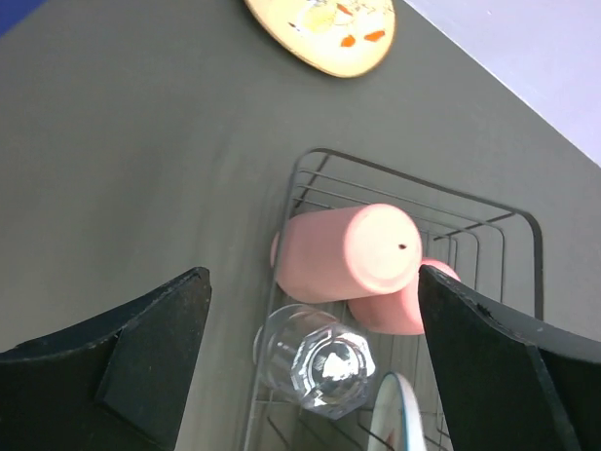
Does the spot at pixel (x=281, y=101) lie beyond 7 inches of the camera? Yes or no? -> Yes
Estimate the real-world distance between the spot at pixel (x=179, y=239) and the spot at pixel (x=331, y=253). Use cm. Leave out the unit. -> 15.7
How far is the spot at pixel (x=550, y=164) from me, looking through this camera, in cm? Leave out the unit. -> 60.7
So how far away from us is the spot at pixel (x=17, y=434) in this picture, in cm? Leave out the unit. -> 5.9
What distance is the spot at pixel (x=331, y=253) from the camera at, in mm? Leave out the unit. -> 255
